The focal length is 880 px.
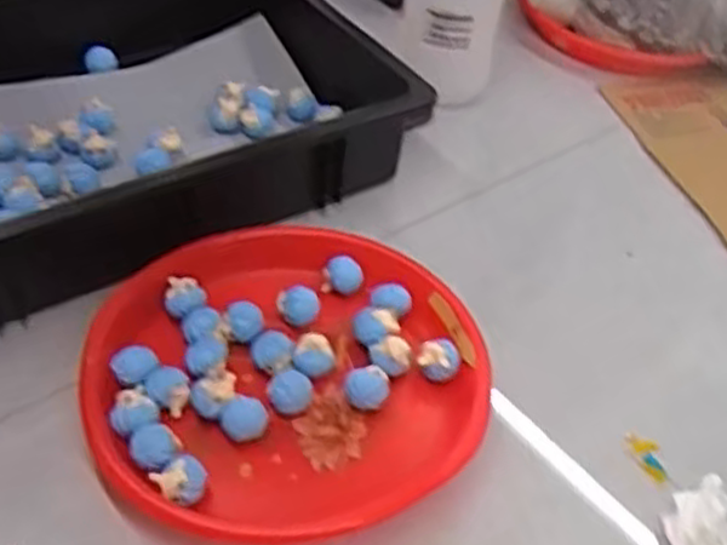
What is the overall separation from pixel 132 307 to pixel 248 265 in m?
0.089

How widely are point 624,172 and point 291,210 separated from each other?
1.016 ft

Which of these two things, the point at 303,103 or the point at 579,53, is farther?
the point at 579,53

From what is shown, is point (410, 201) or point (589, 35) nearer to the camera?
point (410, 201)

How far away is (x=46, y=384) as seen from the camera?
0.573 m

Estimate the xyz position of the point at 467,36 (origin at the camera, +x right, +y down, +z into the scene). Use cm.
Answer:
(9.4, -21.3, 78.7)

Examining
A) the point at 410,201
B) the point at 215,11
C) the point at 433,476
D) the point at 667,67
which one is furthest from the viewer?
the point at 667,67

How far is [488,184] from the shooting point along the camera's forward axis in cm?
76.4

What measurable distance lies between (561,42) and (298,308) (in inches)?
19.68

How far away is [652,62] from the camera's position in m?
0.902

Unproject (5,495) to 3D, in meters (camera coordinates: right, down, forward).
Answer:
(-0.210, 0.131, 0.527)

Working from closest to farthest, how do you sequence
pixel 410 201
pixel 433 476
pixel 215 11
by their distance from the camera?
pixel 433 476
pixel 410 201
pixel 215 11

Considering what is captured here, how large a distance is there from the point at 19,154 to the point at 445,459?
16.68 inches

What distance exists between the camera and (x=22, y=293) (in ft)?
2.216

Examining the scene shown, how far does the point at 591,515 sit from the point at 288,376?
0.206 metres

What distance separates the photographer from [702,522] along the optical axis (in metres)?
0.506

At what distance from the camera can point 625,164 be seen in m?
0.799

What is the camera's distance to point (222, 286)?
649mm

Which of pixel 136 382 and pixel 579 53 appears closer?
pixel 136 382

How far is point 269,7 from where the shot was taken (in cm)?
81.4

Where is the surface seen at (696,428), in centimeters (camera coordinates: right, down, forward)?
(22.6, 10.6, 58.9)

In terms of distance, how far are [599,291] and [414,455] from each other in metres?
0.231

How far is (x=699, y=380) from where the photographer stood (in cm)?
62.0
